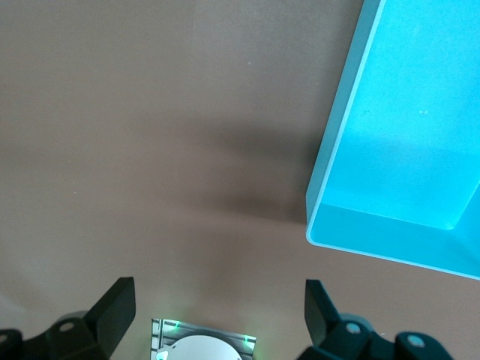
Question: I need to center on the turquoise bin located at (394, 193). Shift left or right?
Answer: Right.

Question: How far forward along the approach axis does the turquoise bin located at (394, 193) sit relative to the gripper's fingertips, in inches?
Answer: Around 9.5 inches.

